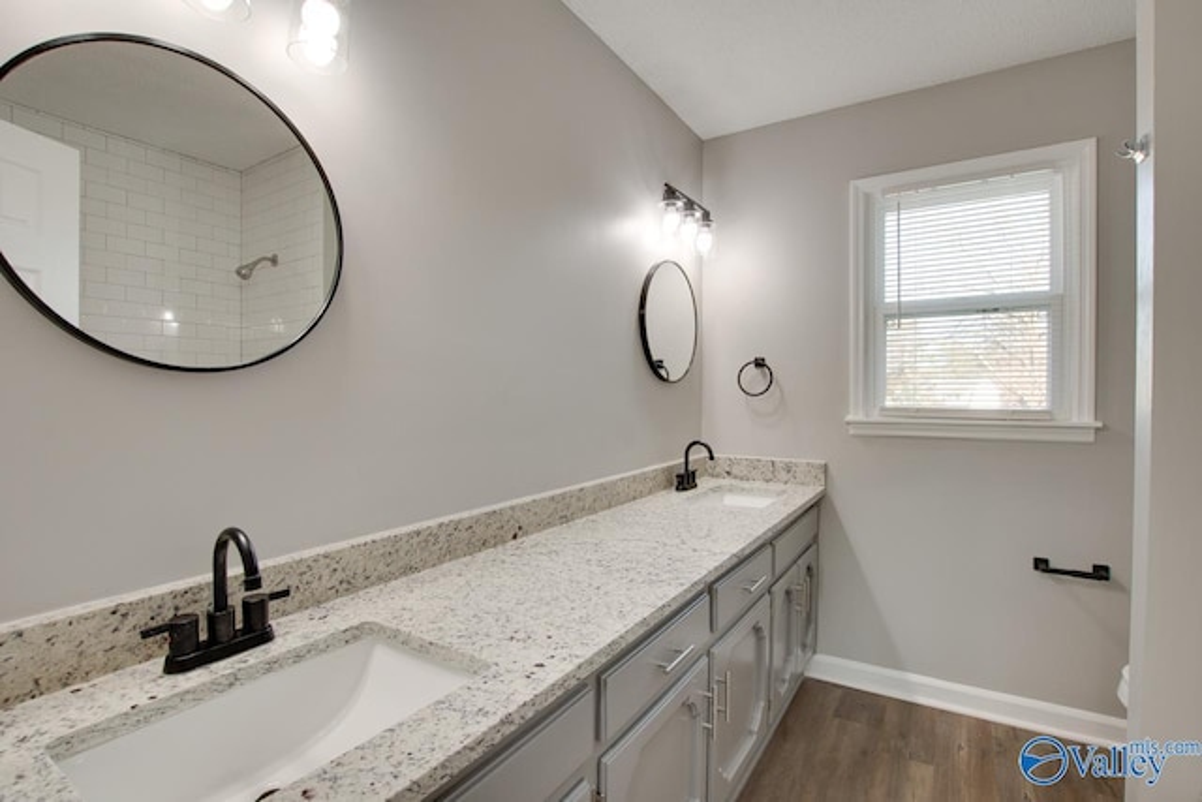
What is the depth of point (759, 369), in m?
2.724
